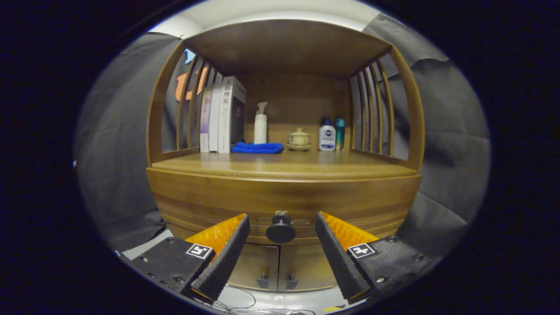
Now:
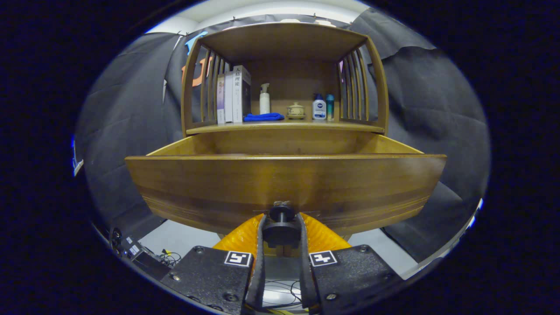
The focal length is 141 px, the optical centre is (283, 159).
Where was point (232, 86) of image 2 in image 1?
[220, 103]
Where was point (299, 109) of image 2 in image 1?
[303, 138]
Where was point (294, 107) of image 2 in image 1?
[297, 136]
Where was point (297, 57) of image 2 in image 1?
[303, 70]
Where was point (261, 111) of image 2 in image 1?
[256, 138]
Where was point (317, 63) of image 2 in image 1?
[326, 78]
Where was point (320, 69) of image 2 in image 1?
[329, 86]
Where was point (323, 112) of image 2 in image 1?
[331, 141]
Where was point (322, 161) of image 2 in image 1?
moved
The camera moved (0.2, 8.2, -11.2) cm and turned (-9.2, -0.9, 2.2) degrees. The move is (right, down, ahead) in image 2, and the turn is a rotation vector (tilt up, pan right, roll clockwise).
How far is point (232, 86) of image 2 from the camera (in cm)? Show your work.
Same point in image 1: (220, 103)
Lens distortion: too large to triangulate
Depth ≈ 42.8 cm
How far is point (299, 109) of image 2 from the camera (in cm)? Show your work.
Same point in image 1: (303, 138)
Lens distortion: too large to triangulate
Depth ≈ 53.6 cm
